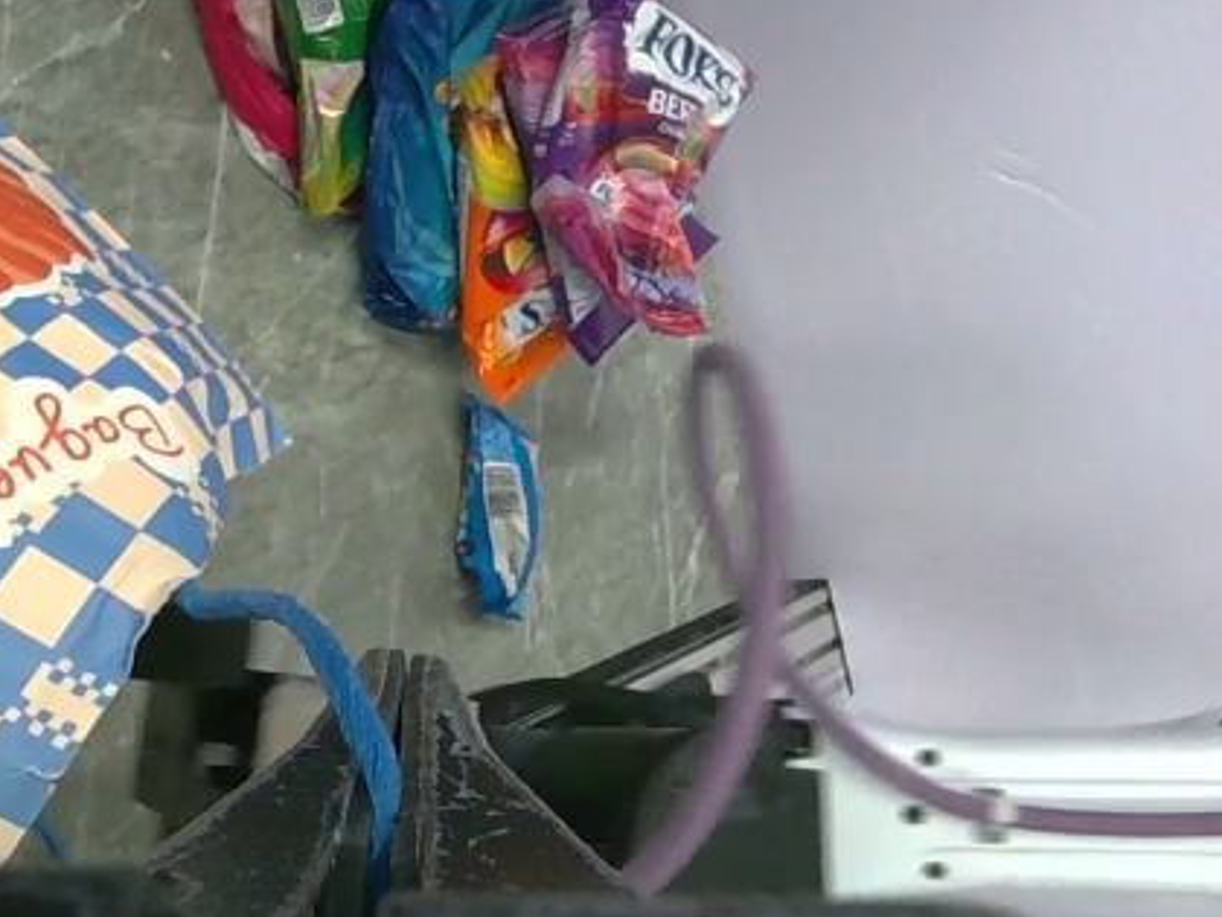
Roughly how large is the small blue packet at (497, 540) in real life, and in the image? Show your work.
True size ≈ 10.8 cm
Opposite edges: (491, 615), (508, 417)
Size in pixels = sqrt((508 - 491)^2 + (615 - 417)^2) = 199 px
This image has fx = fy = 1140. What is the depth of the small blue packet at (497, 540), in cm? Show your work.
Depth = focal length * true size / size in pixels = 1140 * 10.8 / 199 = 61.9 cm
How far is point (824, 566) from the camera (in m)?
0.885
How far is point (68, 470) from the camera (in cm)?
18.6
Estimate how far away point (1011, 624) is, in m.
0.798
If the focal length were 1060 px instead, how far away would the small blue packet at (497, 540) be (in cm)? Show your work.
Depth = focal length * true size / size in pixels = 1060 * 10.8 / 199 = 57.5 cm
